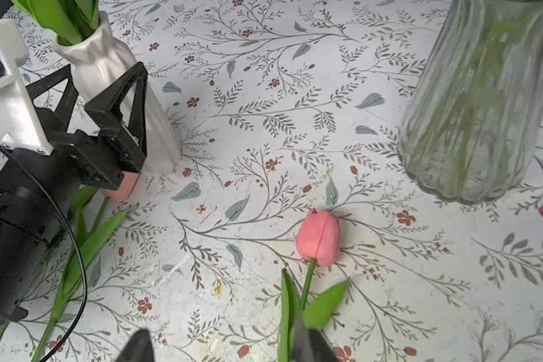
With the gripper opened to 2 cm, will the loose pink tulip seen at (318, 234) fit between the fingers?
No
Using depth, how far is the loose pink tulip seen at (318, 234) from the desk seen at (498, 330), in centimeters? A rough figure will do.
14 cm
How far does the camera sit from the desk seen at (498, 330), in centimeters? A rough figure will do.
28 cm
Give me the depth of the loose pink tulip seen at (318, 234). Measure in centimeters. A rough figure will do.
32 cm
